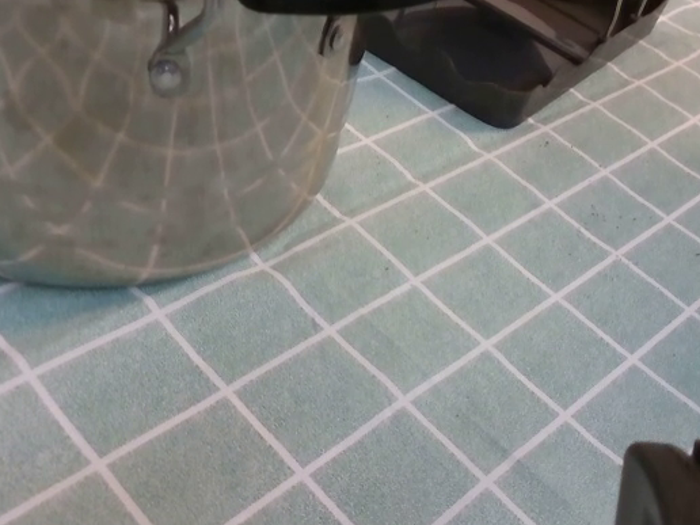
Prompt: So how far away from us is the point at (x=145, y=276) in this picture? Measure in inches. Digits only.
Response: 12.1

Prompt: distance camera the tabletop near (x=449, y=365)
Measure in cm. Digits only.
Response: 31.8

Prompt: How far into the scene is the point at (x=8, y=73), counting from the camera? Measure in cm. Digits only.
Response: 23.4

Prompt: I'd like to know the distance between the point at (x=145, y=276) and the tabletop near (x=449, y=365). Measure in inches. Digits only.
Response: 4.8

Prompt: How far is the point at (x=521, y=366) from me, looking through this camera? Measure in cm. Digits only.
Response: 32.5

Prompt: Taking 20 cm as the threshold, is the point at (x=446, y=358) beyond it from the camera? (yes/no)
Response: Yes.

